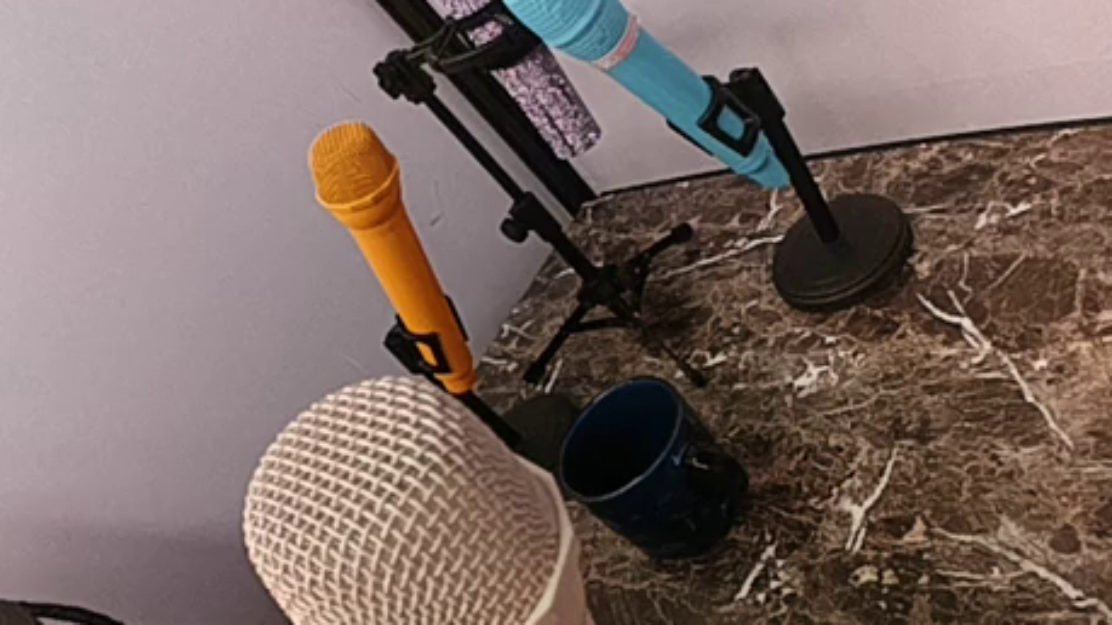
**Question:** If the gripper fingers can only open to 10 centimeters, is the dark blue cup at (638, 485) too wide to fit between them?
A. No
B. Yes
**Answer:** A

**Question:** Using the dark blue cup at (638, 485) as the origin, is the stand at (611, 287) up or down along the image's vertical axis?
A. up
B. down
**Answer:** A

